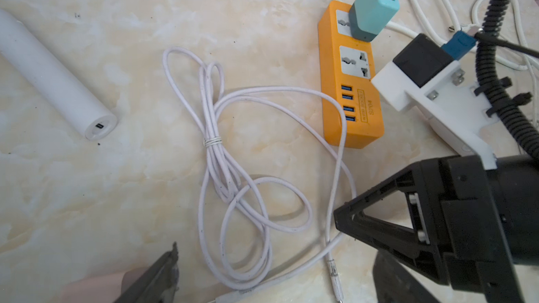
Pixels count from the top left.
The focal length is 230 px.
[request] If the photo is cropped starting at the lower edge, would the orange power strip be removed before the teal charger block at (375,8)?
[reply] yes
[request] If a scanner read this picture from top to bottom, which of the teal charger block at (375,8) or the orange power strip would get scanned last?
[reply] the orange power strip
